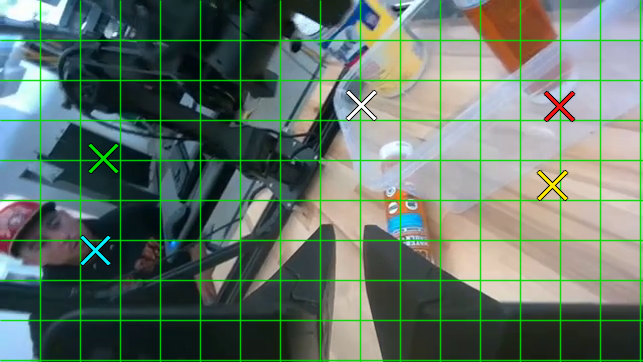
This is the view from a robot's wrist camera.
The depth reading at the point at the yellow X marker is thirteen inches.
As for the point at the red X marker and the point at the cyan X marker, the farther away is the point at the cyan X marker.
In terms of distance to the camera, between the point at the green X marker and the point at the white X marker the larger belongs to the point at the green X marker.
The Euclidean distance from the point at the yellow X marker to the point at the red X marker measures four inches.
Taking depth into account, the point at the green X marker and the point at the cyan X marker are one hundred sixty-nine inches apart.
